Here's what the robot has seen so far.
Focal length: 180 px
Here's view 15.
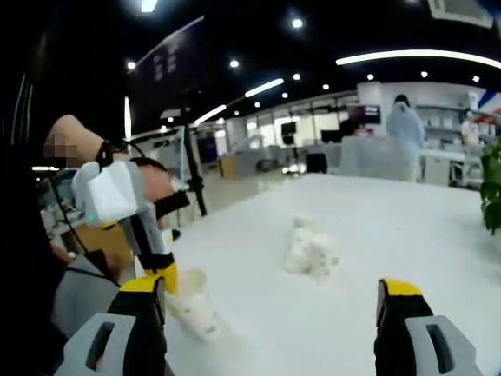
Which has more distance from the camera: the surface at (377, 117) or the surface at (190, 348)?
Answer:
The surface at (377, 117)
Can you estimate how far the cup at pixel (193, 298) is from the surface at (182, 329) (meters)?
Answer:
0.13 m
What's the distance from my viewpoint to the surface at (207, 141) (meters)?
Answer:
5.50 m
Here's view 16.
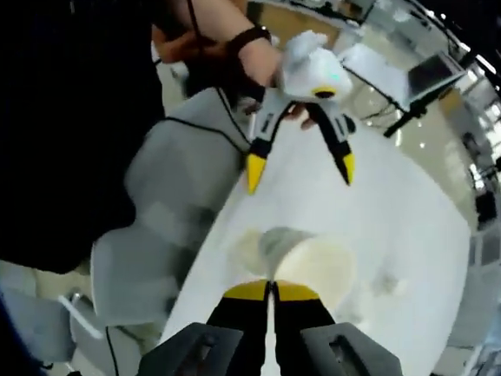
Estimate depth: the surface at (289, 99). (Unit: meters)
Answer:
0.20 m
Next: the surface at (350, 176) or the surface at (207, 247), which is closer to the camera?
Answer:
The surface at (350, 176)
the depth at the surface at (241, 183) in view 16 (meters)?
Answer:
0.38 m
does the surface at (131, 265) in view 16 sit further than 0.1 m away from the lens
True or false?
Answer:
True
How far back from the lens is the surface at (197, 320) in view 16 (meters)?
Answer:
0.28 m
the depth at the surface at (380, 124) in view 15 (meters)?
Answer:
2.37 m
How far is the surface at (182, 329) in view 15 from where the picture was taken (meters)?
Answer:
0.24 m
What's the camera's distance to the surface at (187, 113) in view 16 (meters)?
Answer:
0.27 m
